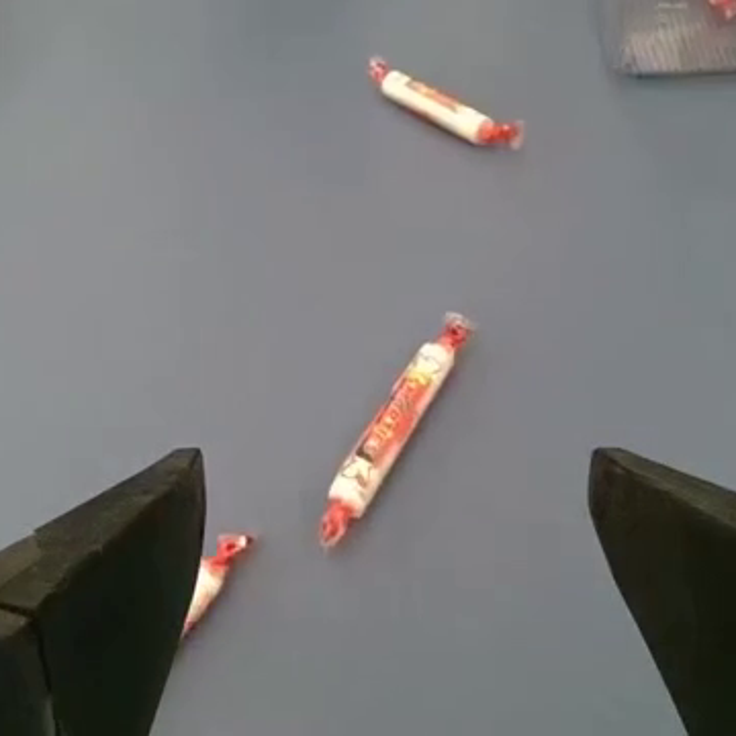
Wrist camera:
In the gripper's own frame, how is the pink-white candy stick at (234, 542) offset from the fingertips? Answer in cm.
The gripper should go 4.1 cm left, 6.1 cm down and 7.4 cm forward.

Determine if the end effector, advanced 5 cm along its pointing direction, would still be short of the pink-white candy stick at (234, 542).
Yes

